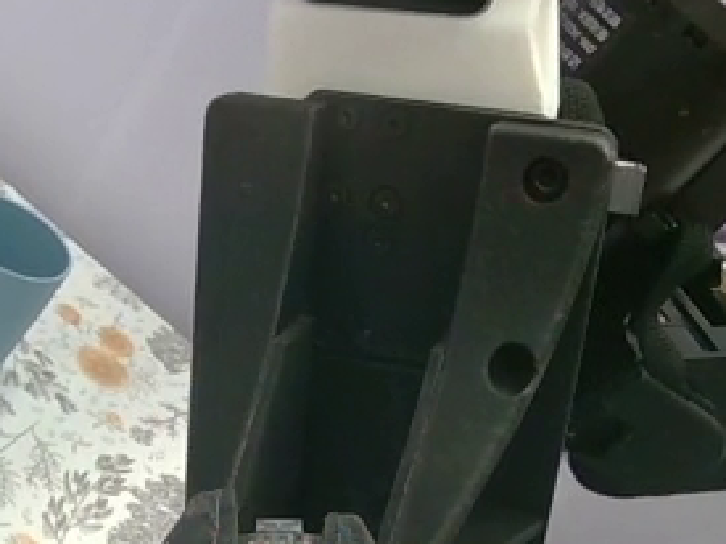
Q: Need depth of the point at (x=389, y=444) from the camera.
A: 8.1in.
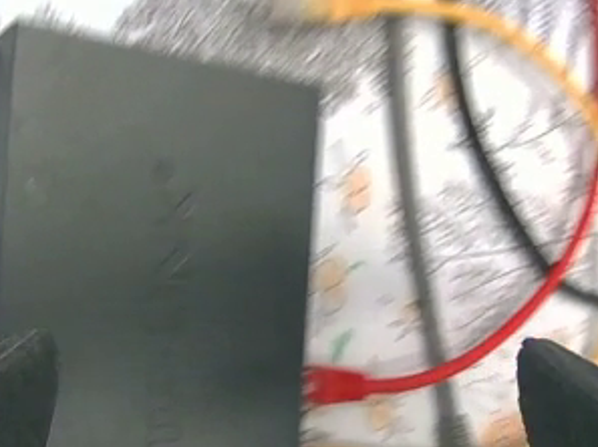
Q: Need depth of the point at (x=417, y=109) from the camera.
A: 12.5in.
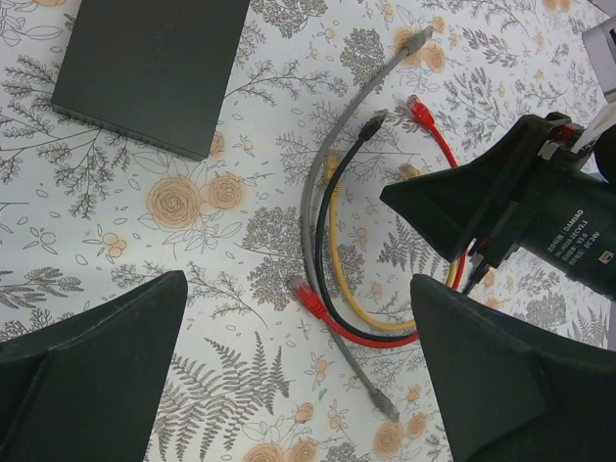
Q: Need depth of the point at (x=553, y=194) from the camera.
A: 8.7in.
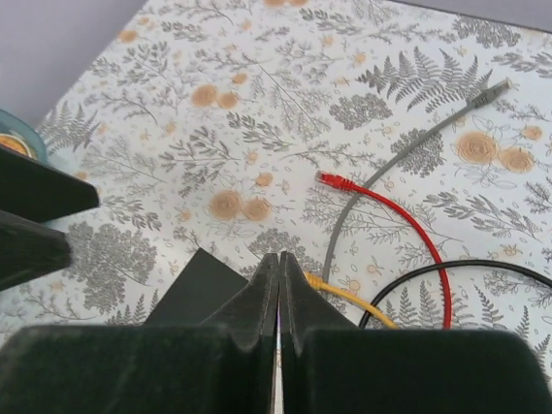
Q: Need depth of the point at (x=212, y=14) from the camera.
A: 24.4in.
